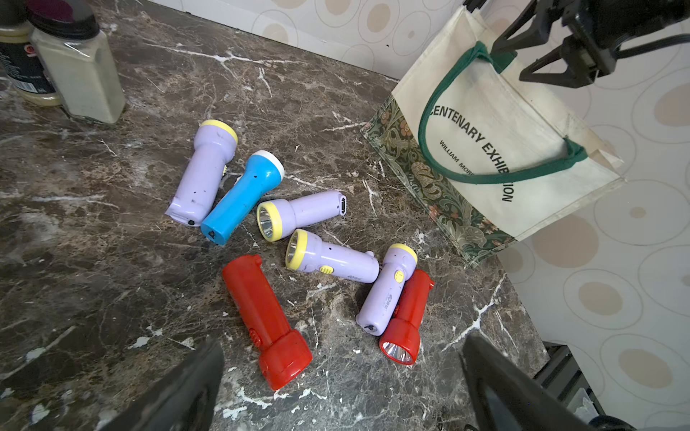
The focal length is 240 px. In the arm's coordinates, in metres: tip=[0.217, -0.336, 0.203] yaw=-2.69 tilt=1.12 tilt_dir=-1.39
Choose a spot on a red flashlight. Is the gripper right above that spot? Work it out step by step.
Red flashlight: at (286, 356)
Going straight down, the gripper lands at: (247, 370)
Error right in the image ~ 0.024 m
Error up in the image ~ 0.009 m
Image right, in the arm's axes = (cos(yaw), sin(yaw)) = (cos(-2.69), sin(-2.69)) = (-0.900, -0.436)
Image up, in the arm's axes = (-sin(yaw), cos(yaw)) = (0.436, -0.900)
Move = error right * image right + error up * image up = 0.024 * (-0.900, -0.436) + 0.009 * (0.436, -0.900) = (-0.018, -0.019) m
Goal = tip + move = (0.217, -0.336) + (-0.018, -0.019) = (0.199, -0.355) m
Distance to move = sqrt((-0.018)**2 + (-0.019)**2) = 0.026 m
Lined up (within 0.02 m)? 0.026 >= 0.02, so no
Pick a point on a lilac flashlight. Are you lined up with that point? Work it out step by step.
Lilac flashlight: at (375, 315)
Going straight down, the gripper lands at: (247, 370)
Error right in the image ~ 0.128 m
Error up in the image ~ 0.053 m
Image right, in the arm's axes = (cos(yaw), sin(yaw)) = (cos(-2.69), sin(-2.69)) = (-0.900, -0.436)
Image up, in the arm's axes = (-sin(yaw), cos(yaw)) = (0.436, -0.900)
Move = error right * image right + error up * image up = 0.128 * (-0.900, -0.436) + 0.053 * (0.436, -0.900) = (-0.092, -0.104) m
Goal = tip + move = (0.217, -0.336) + (-0.092, -0.104) = (0.125, -0.440) m
Distance to move = sqrt((-0.092)**2 + (-0.104)**2) = 0.139 m
Lined up (within 0.02 m)? 0.139 >= 0.02, so no
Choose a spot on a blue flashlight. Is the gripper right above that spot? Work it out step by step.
Blue flashlight: at (264, 172)
Going straight down, the gripper lands at: (247, 370)
Error right in the image ~ -0.028 m, after correcting for the viewing angle (in raw pixels, the point is right of the landing spot)
Error up in the image ~ 0.192 m
Image right, in the arm's axes = (cos(yaw), sin(yaw)) = (cos(-2.69), sin(-2.69)) = (-0.900, -0.436)
Image up, in the arm's axes = (-sin(yaw), cos(yaw)) = (0.436, -0.900)
Move = error right * image right + error up * image up = -0.028 * (-0.900, -0.436) + 0.192 * (0.436, -0.900) = (0.109, -0.161) m
Goal = tip + move = (0.217, -0.336) + (0.109, -0.161) = (0.326, -0.497) m
Distance to move = sqrt(0.109**2 + (-0.161)**2) = 0.194 m
Lined up (within 0.02 m)? 0.194 >= 0.02, so no
